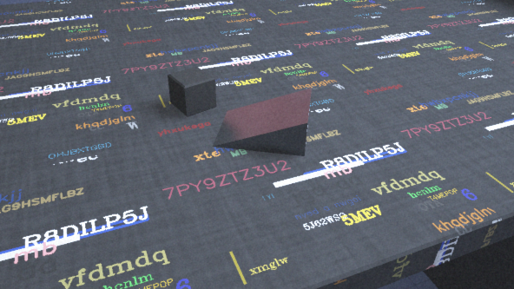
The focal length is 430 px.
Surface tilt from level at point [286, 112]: 23 deg
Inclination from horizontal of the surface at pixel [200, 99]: 90 deg
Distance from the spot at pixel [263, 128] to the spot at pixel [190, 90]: 84 mm
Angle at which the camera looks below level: 35 deg
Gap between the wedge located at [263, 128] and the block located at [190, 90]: 13 mm
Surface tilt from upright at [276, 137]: 0 deg
